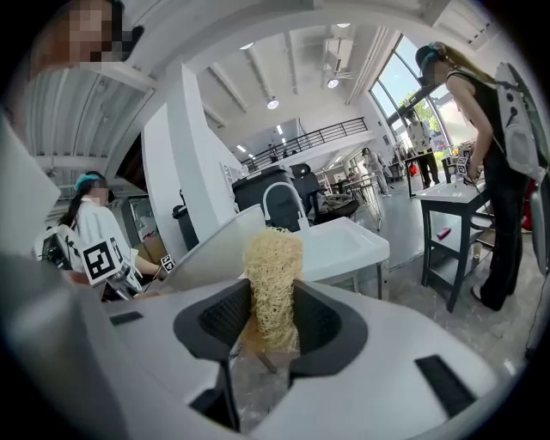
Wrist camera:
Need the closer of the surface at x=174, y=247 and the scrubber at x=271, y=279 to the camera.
The scrubber at x=271, y=279.
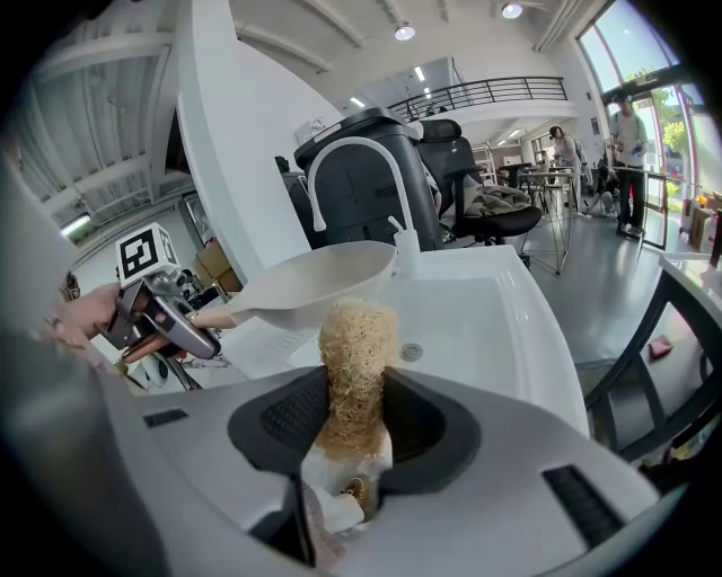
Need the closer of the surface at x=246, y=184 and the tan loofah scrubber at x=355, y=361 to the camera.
The tan loofah scrubber at x=355, y=361.
